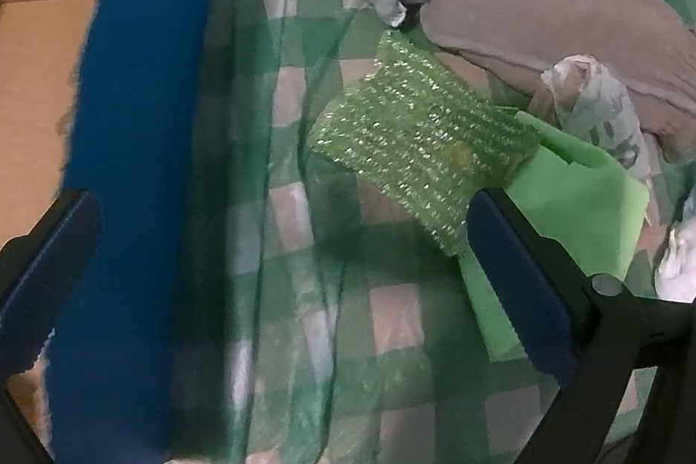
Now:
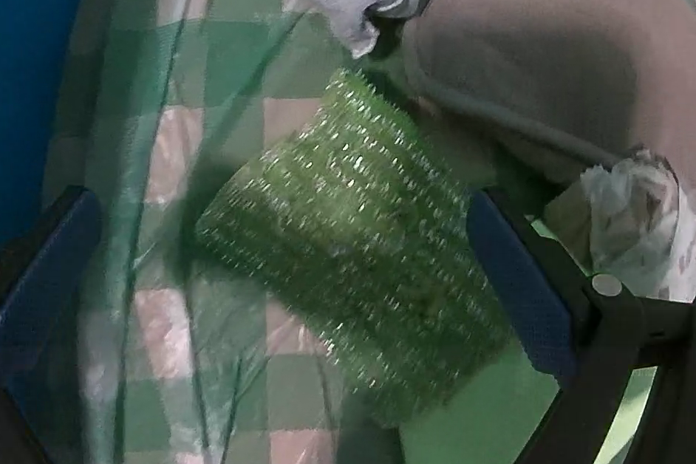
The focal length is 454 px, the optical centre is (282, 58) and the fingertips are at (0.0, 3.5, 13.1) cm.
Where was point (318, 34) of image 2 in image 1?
[368, 20]
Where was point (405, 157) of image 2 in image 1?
[433, 75]
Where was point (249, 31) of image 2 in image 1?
[325, 22]
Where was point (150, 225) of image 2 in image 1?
[277, 141]
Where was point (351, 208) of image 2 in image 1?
[405, 110]
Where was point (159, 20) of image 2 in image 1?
[269, 16]
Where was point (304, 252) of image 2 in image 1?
[379, 141]
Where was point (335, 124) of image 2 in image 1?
[387, 65]
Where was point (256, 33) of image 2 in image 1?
[330, 23]
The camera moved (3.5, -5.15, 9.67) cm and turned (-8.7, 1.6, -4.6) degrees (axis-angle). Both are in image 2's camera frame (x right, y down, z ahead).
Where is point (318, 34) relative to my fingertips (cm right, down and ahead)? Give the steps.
In image 1: (368, 20)
Lens distortion: small
Corrected for the turn = (368, 20) rotated by (8.7, -1.6, 4.6) degrees = (362, -44)
Parallax in y = -44 - 34 = -78 px
Pixels from centre = -44 - 58 = -102 px
Depth = (focal length * move down - pixels from centre * move ahead) / parallax = (454 * (-5.15) - (-102) * 9.67) / (-78) = (-2338.1 - (-986.34)) / (-78) = -1351.76 / (-78) = 17.3 cm
Right of the camera = (x - centre x) * depth / focal length = (318 - 282) * 17.3 / 454 = 1.4 cm
Down from the camera = (y - centre y) * depth / focal length = (34 - 58) * 17.3 / 454 = -0.9 cm
From the fingertips = (right, down, depth) - fingertips = (1.4, -0.9, 17.3) - (0.0, 3.5, 13.1) = (1.4, -4.4, 4.2) cm
Would the fingertips close on that exact spot? no
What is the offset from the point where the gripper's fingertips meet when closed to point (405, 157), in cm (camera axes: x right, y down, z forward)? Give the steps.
In image 1: (433, 75)
Lens distortion: small
Corrected for the turn = (433, 75) rotated by (8.7, -1.6, 4.6) degrees = (421, 18)
Parallax in y = 18 - 157 = -139 px
Pixels from centre = 18 - 58 = -40 px
Depth = (focal length * move down - pixels from centre * move ahead) / parallax = (454 * (-5.15) - (-40) * 9.67) / (-139) = (-2338.1 - (-386.8)) / (-139) = -1951.3 / (-139) = 14.0 cm
Right of the camera: about 4.0 cm
Down from the camera: about 3.2 cm
From the fingertips = (right, down, depth) - fingertips = (4.0, 3.2, 14.0) - (0.0, 3.5, 13.1) = (4.0, -0.3, 0.9) cm
Would the fingertips close on that exact spot? maybe
